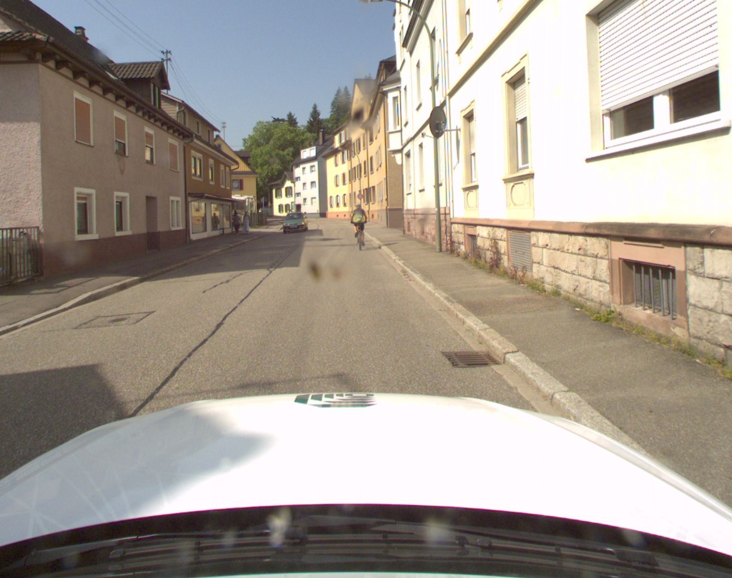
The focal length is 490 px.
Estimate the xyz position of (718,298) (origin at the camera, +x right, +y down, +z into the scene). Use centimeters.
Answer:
(286, 4, 428)

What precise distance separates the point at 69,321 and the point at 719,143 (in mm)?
8664

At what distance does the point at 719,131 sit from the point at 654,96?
3.94ft

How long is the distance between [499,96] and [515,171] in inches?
71.1

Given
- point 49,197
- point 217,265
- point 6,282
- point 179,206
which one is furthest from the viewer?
point 179,206

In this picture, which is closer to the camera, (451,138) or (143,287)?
(143,287)

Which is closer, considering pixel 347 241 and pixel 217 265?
pixel 217 265

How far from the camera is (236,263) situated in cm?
1482

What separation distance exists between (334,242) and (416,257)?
28.1 feet

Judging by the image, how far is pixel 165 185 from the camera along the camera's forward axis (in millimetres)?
20010

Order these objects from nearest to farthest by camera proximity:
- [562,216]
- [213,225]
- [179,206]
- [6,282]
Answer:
[562,216], [6,282], [179,206], [213,225]

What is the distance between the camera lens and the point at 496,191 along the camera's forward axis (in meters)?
10.0

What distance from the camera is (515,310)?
6.71 m

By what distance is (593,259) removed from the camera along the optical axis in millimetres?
6206

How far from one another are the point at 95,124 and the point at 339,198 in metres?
52.6

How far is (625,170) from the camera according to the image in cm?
544

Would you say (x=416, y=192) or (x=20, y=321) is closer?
(x=20, y=321)

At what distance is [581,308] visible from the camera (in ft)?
21.0

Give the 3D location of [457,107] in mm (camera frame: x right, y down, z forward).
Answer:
(2441, -4853, 12753)

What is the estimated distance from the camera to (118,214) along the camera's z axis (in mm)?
16073

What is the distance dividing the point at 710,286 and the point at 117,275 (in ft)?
40.1

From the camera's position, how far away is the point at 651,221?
510 centimetres

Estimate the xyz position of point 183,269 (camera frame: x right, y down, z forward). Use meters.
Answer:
(-5.64, -0.60, 14.63)
